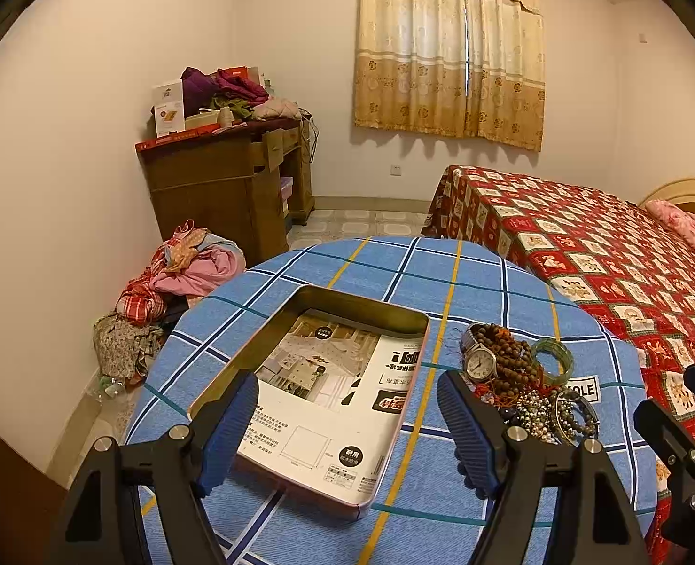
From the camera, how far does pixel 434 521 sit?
0.486 feet

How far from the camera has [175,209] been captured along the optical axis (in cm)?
116.0

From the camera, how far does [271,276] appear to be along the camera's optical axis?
16.03 inches

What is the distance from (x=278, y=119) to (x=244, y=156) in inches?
16.85

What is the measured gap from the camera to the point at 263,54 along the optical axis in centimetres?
160.9

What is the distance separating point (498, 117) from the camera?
1.681 m

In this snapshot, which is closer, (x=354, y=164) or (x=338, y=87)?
(x=338, y=87)

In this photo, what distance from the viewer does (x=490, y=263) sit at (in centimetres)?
43.4

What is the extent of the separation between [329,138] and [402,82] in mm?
708

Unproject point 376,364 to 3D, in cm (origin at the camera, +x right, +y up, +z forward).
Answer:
(2.9, -8.2, 28.2)

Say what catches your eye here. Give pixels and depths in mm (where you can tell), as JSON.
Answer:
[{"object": "open metal tin", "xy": [393, 314], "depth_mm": 301}, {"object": "round table", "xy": [297, 552]}, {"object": "wristwatch", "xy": [481, 361], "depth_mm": 263}, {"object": "wooden desk", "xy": [231, 190], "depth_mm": 1104}, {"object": "green jade bangle", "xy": [553, 355]}]

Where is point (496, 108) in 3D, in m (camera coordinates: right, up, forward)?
(1.092, 1.302, 1.647)

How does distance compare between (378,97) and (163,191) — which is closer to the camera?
(163,191)

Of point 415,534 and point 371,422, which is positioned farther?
point 371,422

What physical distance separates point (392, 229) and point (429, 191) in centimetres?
52.6

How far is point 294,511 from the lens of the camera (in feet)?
0.523

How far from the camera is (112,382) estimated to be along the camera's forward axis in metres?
0.769

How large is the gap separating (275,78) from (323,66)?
0.369 m
